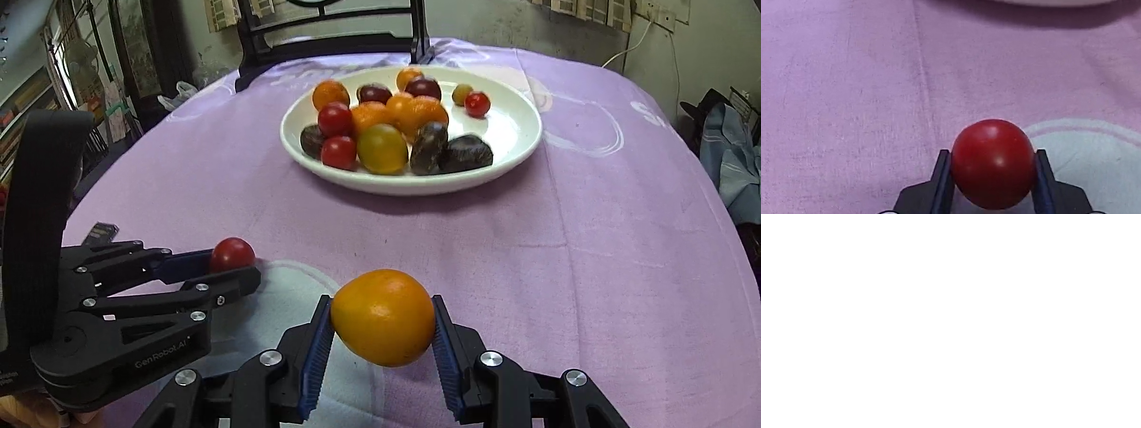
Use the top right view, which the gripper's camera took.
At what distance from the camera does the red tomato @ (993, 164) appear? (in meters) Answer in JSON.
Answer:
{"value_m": 0.105}
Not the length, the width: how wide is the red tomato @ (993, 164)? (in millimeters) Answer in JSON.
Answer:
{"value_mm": 30}
